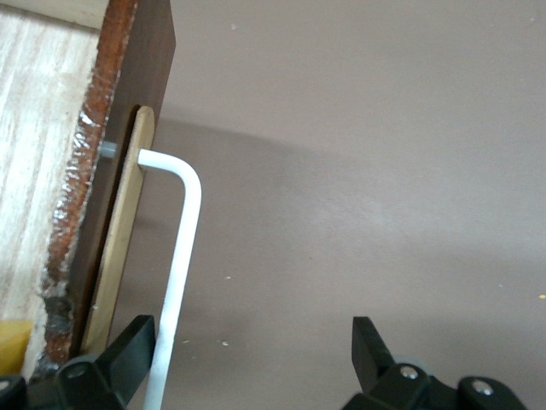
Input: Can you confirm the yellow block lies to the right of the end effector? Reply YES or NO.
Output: NO.
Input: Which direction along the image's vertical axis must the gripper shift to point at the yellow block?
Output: Up.
